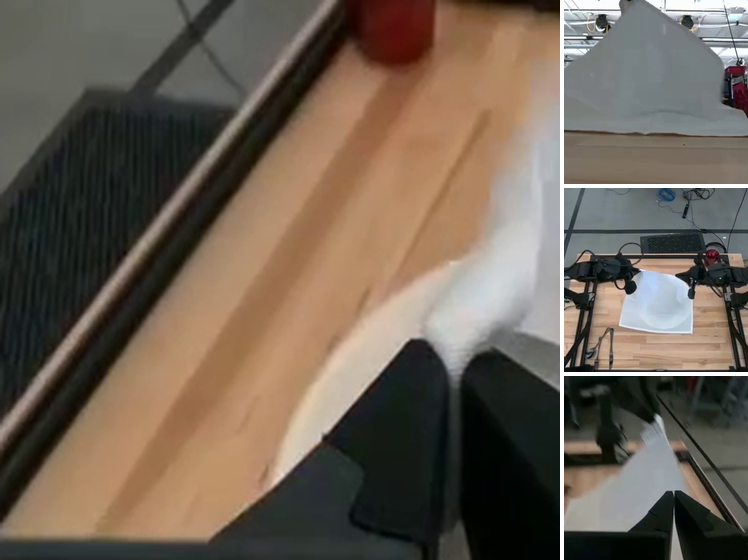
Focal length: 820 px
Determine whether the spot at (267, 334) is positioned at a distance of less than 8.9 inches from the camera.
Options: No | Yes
No
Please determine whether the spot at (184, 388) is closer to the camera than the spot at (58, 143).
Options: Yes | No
Yes
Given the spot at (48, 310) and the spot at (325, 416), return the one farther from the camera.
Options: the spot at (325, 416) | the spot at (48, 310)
the spot at (48, 310)
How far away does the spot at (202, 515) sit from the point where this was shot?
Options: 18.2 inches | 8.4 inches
18.2 inches
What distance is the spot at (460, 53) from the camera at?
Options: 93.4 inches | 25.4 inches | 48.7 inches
25.4 inches
